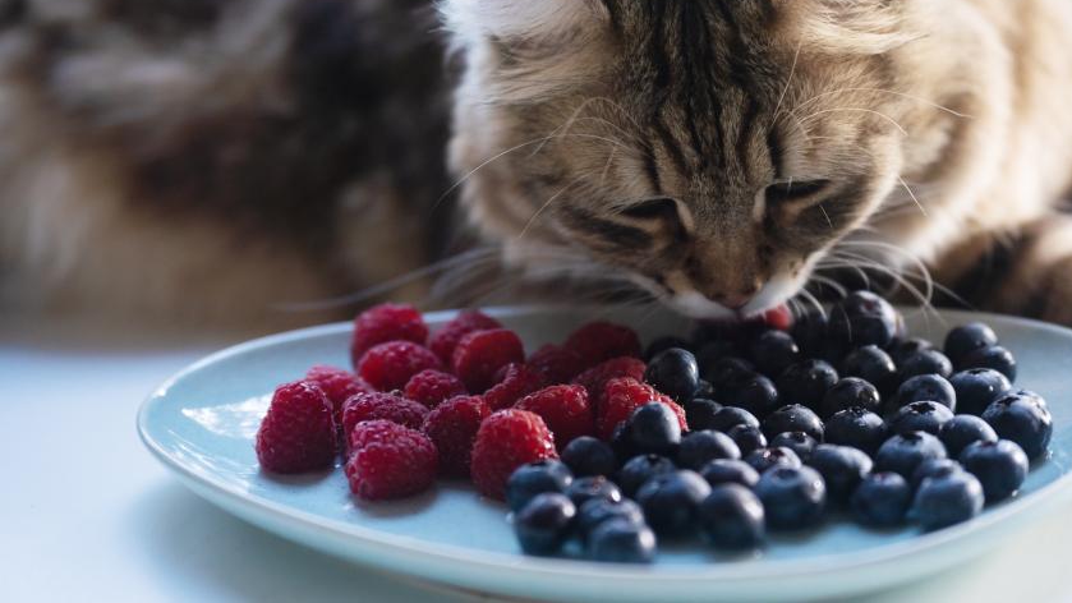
the red raspberry at x=390, y=461 grasp width (cm): 1.9
the blueberry at x=947, y=500 maximum length (cm): 1.5
viewer distance to the blueberry at x=947, y=500 (cm): 37.3
